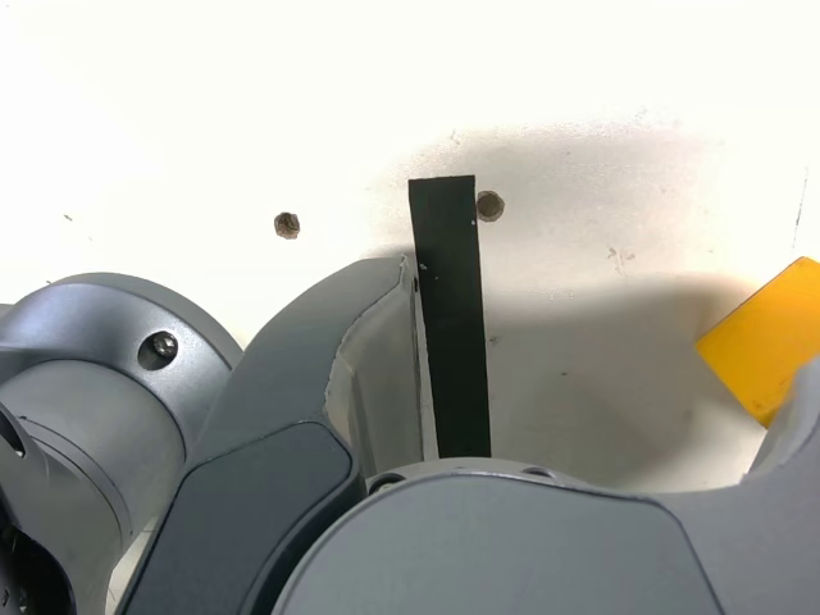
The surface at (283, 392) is 8.6 centimetres above the table.
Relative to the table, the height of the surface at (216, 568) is 11.4 centimetres.
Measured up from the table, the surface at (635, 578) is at 11.5 centimetres.
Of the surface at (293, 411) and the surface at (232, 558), the surface at (293, 411) is lower.
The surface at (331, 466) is 10.0 centimetres above the table.
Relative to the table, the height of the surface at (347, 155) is 0.0 centimetres.
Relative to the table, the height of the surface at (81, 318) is 1.6 centimetres.
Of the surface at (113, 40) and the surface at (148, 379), the surface at (113, 40) is lower.
